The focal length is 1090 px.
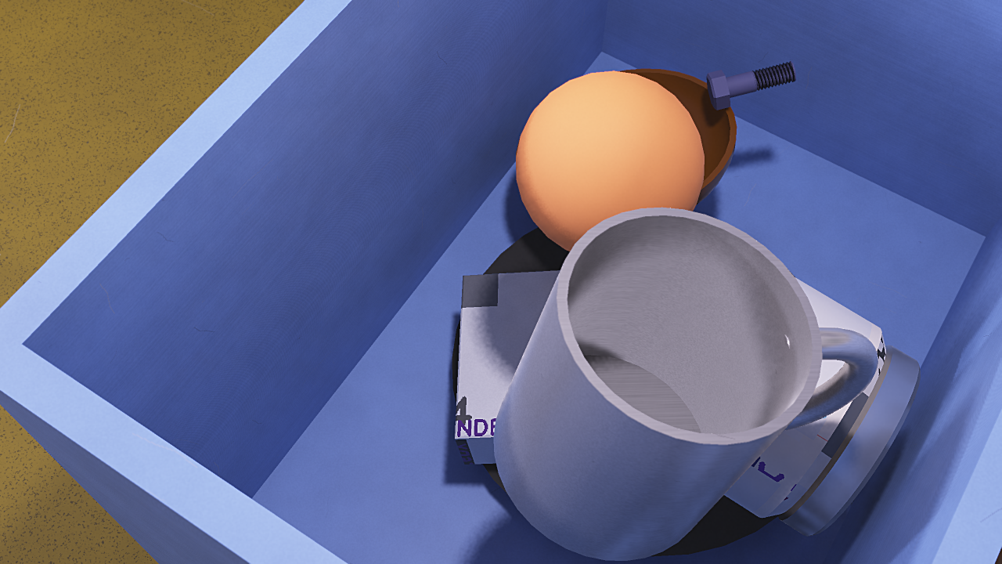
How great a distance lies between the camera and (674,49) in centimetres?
60.1

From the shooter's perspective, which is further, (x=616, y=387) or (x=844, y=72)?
(x=844, y=72)

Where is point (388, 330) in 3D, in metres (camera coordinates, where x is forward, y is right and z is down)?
(0.547, -0.056, 0.024)

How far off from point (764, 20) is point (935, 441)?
0.26 metres

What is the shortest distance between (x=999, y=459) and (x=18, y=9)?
0.60 meters

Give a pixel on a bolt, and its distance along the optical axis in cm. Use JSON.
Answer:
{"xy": [746, 82], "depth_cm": 50.5}

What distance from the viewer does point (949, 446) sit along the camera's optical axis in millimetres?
339

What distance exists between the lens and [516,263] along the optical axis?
54.9 centimetres

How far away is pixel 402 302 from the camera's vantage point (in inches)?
21.70

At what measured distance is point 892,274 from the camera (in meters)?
0.56

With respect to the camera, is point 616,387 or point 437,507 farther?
point 437,507

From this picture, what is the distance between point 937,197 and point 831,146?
0.06 metres

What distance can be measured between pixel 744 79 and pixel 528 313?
148mm

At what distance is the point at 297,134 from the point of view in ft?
1.24

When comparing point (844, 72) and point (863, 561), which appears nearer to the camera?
point (863, 561)

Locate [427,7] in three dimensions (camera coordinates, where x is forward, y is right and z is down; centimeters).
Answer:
(41.4, -2.8, -10.4)

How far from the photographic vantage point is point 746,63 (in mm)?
577

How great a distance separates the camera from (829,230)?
0.58 meters
